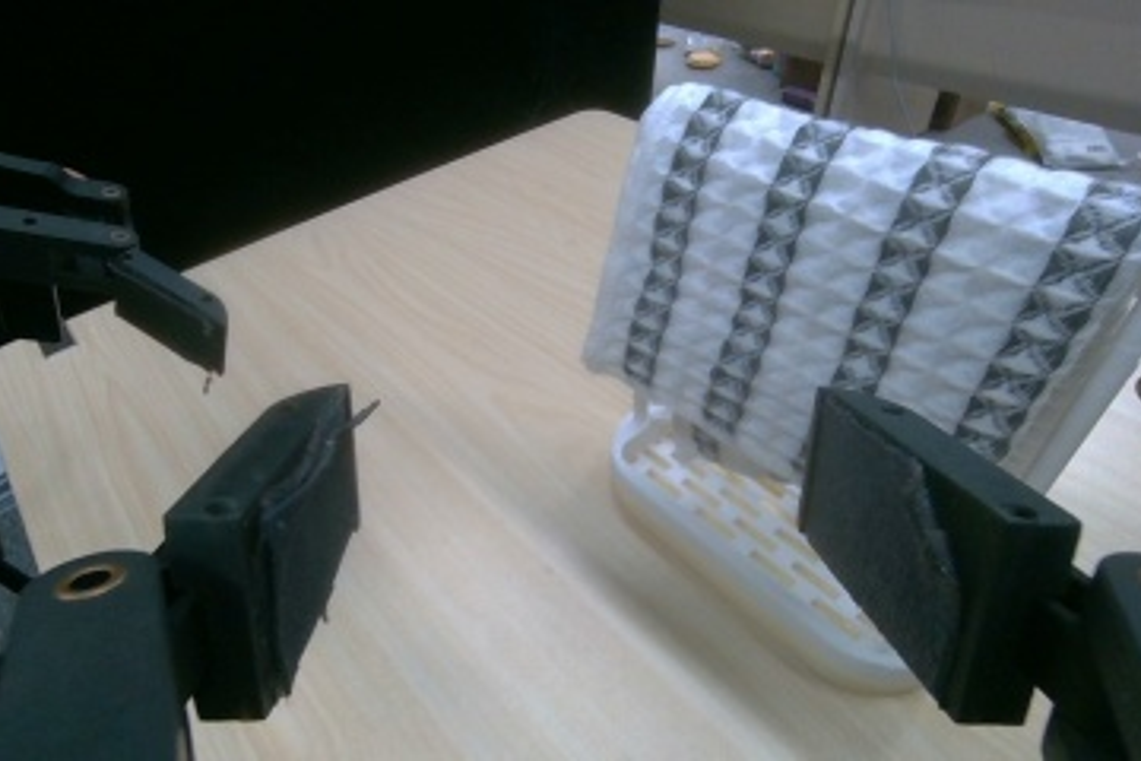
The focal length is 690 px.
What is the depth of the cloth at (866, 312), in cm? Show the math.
Actual span ≈ 14.1 cm
Endpoints: (611, 251), (1088, 365)
Span in pixels = √((1088 − 611)² + (365 − 251)²) = 490 px
Distance = focal length × actual span ÷ span in pixels = 690 × 14.1 ÷ 490 = 19.9 cm
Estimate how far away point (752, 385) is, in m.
0.233
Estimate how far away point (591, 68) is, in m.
1.489
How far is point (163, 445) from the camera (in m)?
0.392
